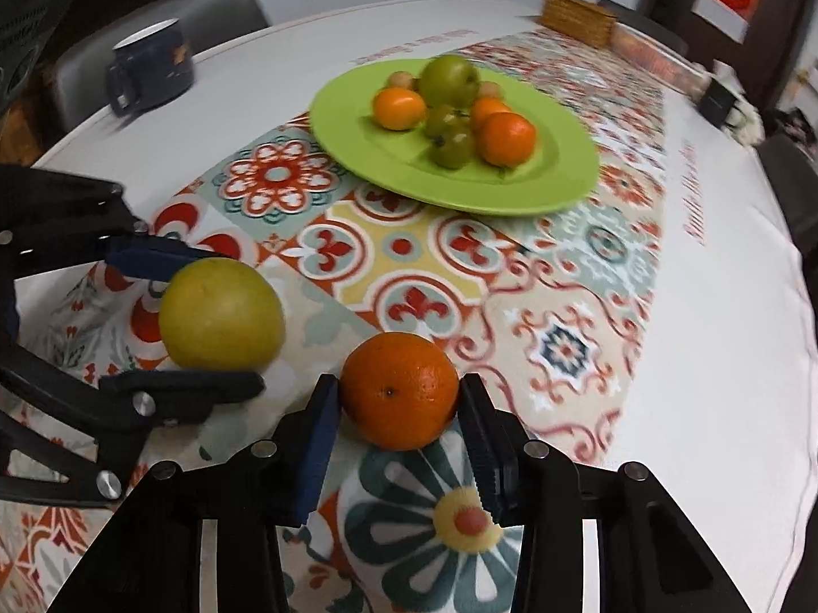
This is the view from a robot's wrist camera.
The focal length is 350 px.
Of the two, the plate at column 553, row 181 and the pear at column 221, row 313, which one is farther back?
Of the plate at column 553, row 181 and the pear at column 221, row 313, the camera is farther from the plate.

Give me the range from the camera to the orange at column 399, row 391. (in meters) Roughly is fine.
Looking through the camera, the orange at column 399, row 391 is about 0.10 meters away.

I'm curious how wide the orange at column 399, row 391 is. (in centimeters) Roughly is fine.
The orange at column 399, row 391 is approximately 4 centimeters in width.

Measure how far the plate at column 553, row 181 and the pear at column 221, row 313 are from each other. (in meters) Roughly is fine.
The real-world distance between the plate at column 553, row 181 and the pear at column 221, row 313 is approximately 0.20 meters.

